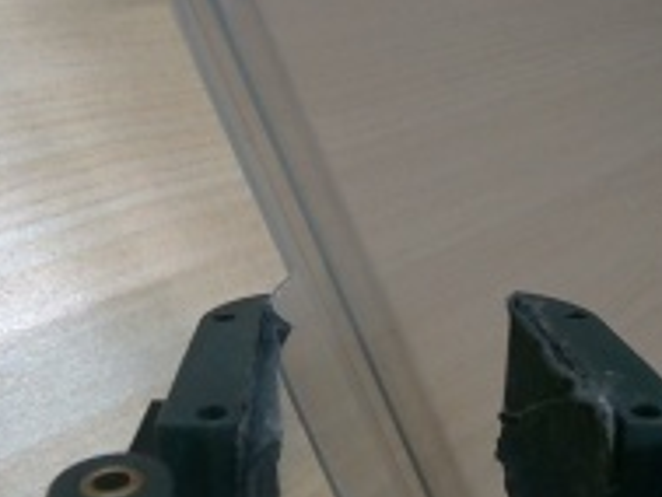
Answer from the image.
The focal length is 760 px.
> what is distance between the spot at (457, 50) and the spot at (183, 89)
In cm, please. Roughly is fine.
approx. 8 cm
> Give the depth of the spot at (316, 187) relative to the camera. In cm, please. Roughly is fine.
approx. 15 cm
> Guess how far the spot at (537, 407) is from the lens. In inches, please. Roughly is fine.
approx. 3 in
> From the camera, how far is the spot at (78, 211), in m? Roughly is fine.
approx. 0.12 m
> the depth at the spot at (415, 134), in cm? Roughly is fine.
approx. 18 cm
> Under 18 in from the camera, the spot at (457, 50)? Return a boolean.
true
